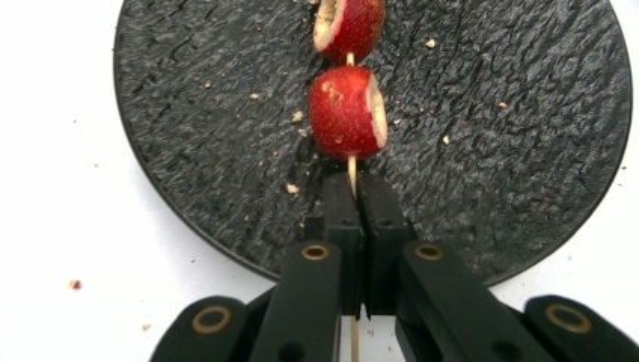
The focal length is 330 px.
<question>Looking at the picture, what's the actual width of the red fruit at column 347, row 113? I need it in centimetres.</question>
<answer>About 2.2 cm</answer>
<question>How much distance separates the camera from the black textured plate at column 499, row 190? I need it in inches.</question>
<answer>About 4.9 in</answer>
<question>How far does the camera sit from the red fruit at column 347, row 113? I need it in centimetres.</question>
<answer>About 9.1 cm</answer>
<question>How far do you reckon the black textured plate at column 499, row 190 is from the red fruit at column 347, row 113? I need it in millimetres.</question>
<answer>About 73 mm</answer>
